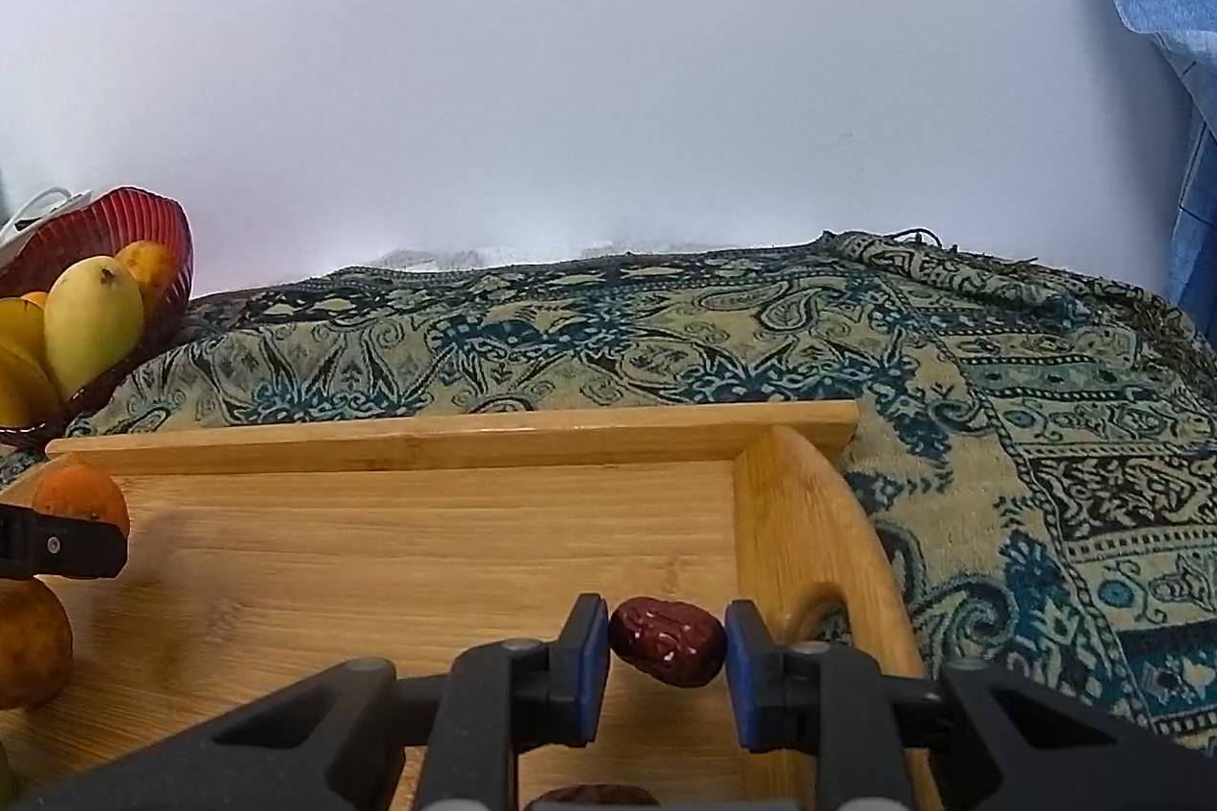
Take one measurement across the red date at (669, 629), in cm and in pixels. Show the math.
Actual span ≈ 1.6 cm
Edge pixels: (659, 681), (675, 600)
Apparent span = sqrt((675 - 659)^2 + (681 - 600)^2) = 83 px
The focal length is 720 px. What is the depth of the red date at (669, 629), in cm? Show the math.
Depth = focal length * actual span / apparent span = 720 * 1.6 / 83 = 13.9 cm
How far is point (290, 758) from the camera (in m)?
0.061
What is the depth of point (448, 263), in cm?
54.4
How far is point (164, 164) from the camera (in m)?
0.516
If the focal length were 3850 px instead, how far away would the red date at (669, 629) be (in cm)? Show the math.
Depth = focal length * actual span / apparent span = 3850 * 1.6 / 83 = 74.2 cm
